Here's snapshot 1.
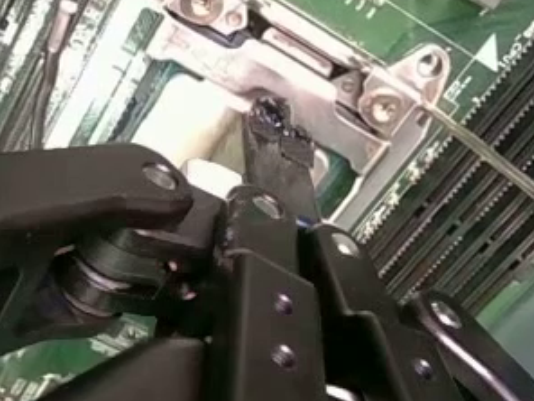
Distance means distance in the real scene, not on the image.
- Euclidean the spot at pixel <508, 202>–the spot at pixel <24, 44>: 120 millimetres
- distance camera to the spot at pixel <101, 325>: 109 millimetres
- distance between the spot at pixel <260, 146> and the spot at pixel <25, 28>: 58 millimetres
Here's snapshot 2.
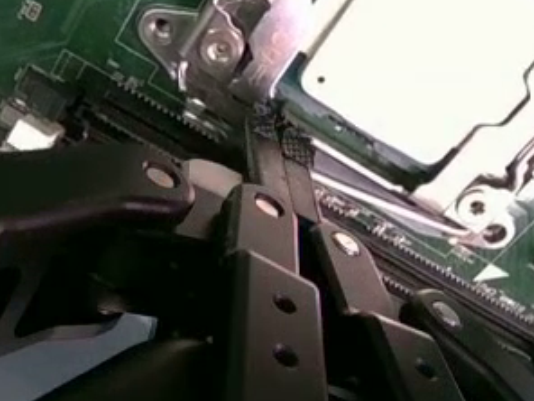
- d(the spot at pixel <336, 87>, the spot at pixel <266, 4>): 23 millimetres
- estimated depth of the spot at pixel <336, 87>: 150 millimetres
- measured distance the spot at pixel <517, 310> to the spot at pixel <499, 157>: 51 millimetres
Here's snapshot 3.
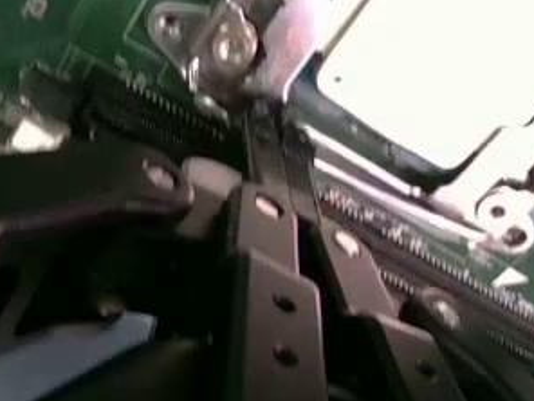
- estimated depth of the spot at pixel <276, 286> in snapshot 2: 96 millimetres
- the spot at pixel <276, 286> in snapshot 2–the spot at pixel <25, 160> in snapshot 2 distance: 39 millimetres
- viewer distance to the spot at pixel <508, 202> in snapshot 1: 179 millimetres
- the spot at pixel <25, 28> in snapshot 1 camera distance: 152 millimetres
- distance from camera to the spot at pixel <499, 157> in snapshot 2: 162 millimetres
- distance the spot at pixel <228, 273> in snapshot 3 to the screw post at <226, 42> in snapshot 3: 60 millimetres
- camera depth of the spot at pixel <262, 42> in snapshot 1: 152 millimetres
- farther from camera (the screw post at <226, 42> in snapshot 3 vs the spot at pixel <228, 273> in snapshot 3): The screw post at <226, 42> in snapshot 3
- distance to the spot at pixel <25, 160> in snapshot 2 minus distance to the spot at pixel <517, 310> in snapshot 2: -96 millimetres
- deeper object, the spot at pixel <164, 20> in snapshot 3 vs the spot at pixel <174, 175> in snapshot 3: The spot at pixel <164, 20> in snapshot 3
